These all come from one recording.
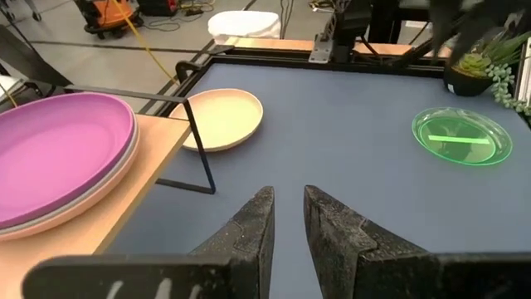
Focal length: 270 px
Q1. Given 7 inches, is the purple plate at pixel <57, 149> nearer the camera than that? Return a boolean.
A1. false

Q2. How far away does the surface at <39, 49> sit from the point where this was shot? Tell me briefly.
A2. Roughly 135 inches.

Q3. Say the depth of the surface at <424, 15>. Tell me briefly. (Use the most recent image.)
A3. About 34 inches from the camera.

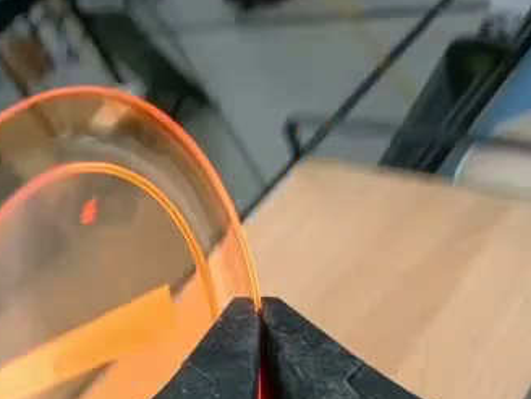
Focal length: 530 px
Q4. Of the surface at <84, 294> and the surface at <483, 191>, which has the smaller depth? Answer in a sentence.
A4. The surface at <84, 294> is the nearer one.

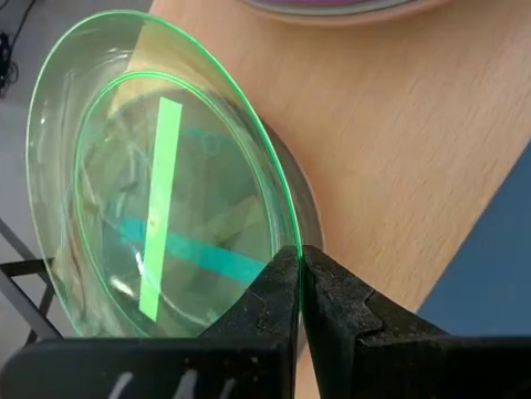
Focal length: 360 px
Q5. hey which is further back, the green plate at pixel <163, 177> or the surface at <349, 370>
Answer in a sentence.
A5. It's the green plate at pixel <163, 177>.

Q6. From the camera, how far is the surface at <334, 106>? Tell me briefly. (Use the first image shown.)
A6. Estimated at 24 inches.

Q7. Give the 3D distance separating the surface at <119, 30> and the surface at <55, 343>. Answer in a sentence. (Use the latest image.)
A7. The distance is about 6 inches.

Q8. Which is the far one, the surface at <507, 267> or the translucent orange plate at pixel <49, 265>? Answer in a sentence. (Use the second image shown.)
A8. The surface at <507, 267> sits farther back.

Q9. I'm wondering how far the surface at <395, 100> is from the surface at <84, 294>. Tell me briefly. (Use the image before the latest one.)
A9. roughly 97 inches

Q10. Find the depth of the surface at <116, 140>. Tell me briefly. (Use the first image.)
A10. Estimated at 12 inches.

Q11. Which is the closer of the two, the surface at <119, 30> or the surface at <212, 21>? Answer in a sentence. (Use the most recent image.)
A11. The surface at <119, 30> is in front.

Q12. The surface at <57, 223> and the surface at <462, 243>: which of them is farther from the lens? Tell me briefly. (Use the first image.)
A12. Looks like the surface at <462, 243>.

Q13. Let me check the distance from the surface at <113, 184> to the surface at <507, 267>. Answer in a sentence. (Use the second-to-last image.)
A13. It comes to 8 inches.

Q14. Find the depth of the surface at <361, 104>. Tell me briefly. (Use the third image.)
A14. 6 inches or so.

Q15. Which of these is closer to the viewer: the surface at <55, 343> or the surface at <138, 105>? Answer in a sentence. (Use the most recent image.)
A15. I'd say the surface at <55, 343>.

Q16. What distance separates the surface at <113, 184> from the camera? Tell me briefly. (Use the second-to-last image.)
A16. Depth: 6 inches.

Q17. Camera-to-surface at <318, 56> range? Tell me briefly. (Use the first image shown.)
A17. Around 29 inches.

